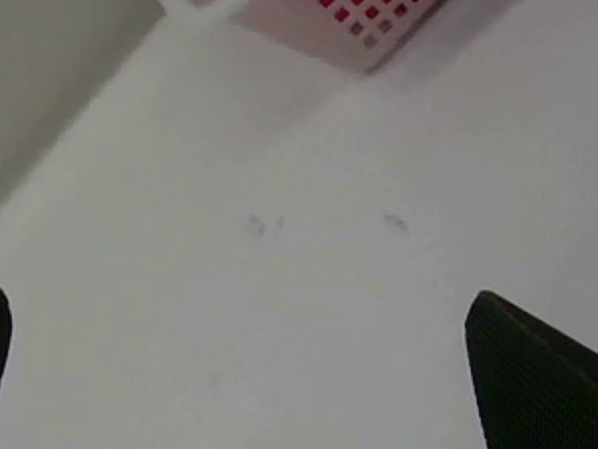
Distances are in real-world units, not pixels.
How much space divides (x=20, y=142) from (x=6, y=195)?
61 millimetres

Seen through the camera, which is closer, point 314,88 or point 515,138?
point 515,138

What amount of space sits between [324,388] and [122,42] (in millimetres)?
454

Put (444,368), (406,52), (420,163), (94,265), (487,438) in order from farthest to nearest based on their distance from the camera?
(94,265), (406,52), (420,163), (444,368), (487,438)

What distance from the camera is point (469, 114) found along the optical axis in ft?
1.15

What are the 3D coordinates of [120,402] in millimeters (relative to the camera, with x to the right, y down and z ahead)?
(-97, 96, 421)

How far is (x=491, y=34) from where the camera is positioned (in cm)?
36.4

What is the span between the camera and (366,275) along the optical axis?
34.5 centimetres

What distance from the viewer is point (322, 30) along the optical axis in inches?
14.44

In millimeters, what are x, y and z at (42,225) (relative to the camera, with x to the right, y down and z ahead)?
(-200, 1, 600)

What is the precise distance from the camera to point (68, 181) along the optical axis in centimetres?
60.7

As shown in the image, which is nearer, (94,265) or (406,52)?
(406,52)

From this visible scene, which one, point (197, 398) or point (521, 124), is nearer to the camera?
point (521, 124)

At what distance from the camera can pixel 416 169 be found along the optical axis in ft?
1.17

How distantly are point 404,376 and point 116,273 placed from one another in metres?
0.24

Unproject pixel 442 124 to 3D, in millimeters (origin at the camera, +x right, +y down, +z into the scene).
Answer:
(65, -46, 359)

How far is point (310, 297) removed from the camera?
0.36m

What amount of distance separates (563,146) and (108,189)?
342mm

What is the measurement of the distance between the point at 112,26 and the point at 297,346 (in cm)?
42.5

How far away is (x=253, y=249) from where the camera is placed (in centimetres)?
40.7

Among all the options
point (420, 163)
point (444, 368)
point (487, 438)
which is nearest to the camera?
point (487, 438)

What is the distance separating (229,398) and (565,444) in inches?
10.84

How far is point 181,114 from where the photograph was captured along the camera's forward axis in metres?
0.53
